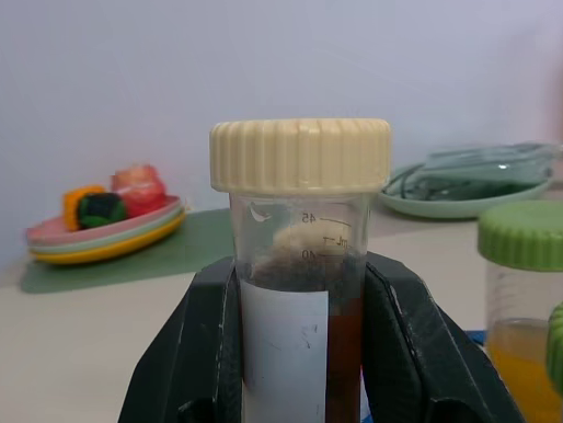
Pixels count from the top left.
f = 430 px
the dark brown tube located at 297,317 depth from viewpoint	75 millimeters
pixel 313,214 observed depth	73 millimeters
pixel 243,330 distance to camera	81 millimeters
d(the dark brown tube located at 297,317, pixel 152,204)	511 millimeters
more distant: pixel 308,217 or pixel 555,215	Pixel 555,215
